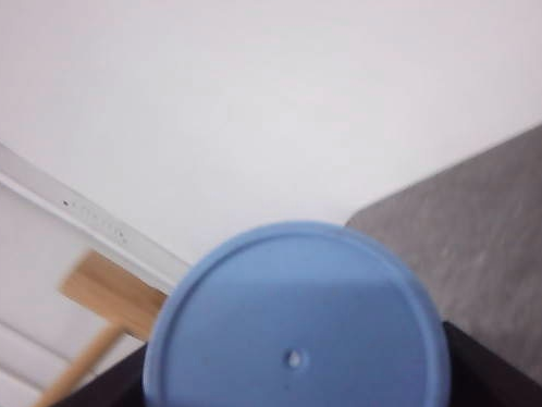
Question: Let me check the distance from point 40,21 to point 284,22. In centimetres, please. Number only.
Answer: 61.9

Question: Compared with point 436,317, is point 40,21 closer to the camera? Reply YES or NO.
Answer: NO

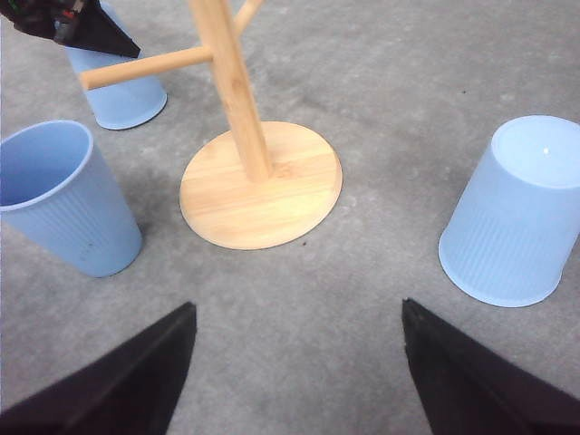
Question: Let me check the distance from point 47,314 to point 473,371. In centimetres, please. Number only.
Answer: 34.1

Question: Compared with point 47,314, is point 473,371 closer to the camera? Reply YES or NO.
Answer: YES

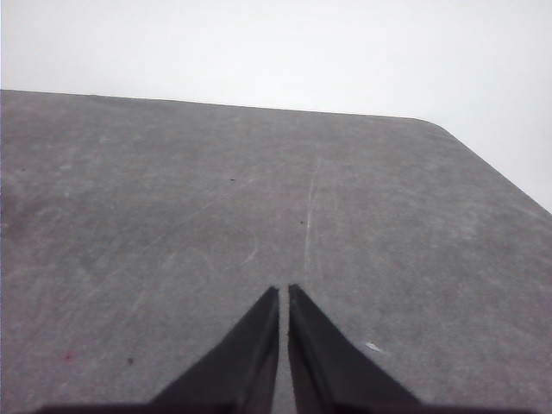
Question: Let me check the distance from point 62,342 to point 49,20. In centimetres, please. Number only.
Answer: 57.3

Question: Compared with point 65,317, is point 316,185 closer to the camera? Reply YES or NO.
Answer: NO

